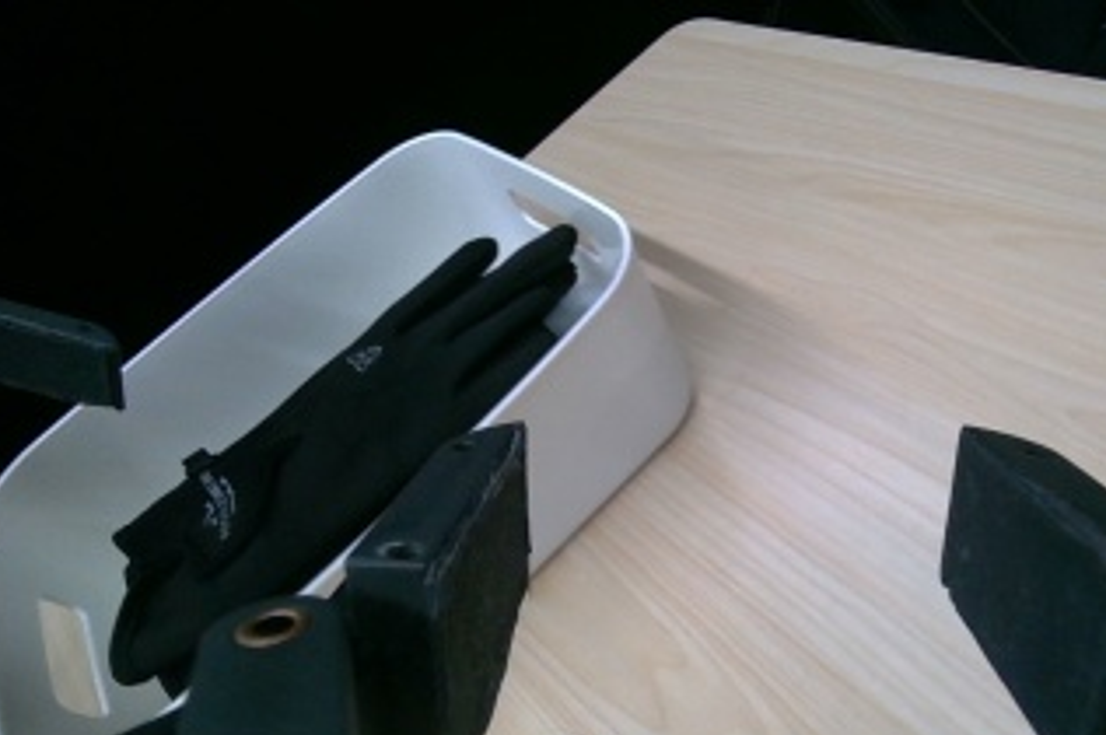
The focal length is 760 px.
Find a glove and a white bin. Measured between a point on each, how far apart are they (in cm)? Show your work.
Glove: at (229, 544), depth ≈ 25.8 cm
White bin: at (446, 190), depth ≈ 39.9 cm
Offset in the image plane ≈ 16.7 cm
Depth offset = 39.9 - 25.8 = 14.1 cm
Straight-line distance = sqrt(offset in the image plane^2 + depth offset^2) = sqrt(16.7^2 + 14.1^2) = 21.9 cm
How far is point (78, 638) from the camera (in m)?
0.32
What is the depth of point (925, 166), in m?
0.38
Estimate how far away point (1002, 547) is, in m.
0.09
